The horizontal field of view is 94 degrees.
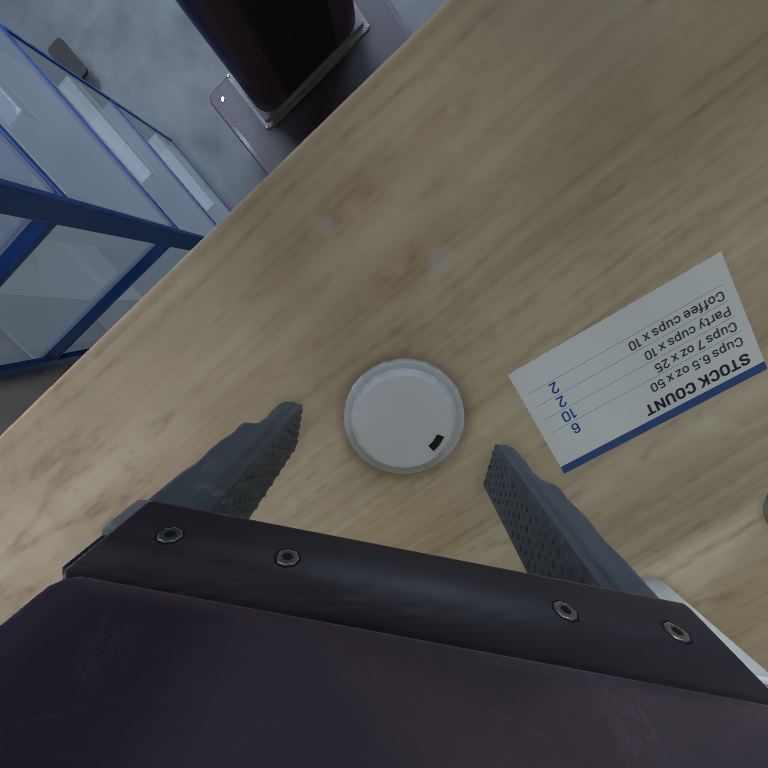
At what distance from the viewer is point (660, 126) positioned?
0.583 ft

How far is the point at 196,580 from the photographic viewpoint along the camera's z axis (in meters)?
0.06

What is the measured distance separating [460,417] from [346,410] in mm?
69

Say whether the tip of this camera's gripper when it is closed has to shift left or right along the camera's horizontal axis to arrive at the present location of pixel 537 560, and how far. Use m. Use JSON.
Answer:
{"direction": "right", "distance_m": 0.046}

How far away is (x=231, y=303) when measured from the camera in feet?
0.67

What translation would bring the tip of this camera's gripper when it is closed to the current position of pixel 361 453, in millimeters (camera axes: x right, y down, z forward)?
(-20, 12, 40)

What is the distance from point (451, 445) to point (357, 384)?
0.226 ft

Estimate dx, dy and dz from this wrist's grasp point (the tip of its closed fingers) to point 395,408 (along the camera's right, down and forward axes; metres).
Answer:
(0.001, -0.017, 0.027)

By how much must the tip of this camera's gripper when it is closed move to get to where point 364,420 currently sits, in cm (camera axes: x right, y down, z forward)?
(-1.7, -1.0, 2.9)

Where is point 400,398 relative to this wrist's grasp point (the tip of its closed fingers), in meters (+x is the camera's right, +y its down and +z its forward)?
(0.004, -0.023, 0.025)

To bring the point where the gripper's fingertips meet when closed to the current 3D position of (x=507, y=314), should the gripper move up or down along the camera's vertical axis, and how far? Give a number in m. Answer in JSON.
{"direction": "up", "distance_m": 0.071}

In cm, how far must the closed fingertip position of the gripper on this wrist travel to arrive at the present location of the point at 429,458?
4.3

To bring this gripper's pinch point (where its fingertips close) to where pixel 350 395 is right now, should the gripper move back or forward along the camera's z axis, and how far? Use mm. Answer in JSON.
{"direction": "forward", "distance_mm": 30}

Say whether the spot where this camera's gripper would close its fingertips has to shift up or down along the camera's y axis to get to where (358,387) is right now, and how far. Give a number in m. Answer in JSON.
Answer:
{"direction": "up", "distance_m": 0.029}

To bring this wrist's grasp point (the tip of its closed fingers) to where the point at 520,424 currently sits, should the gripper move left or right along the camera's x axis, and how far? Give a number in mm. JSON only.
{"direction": "right", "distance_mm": 78}

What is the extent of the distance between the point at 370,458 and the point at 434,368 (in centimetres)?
6.9

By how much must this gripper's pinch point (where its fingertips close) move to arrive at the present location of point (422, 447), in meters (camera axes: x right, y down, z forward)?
(0.018, 0.007, 0.033)

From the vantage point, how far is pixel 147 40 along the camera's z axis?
91.3 centimetres

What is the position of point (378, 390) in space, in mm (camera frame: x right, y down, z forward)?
(-3, 4, 207)

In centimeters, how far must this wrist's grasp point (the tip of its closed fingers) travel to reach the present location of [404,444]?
3.4
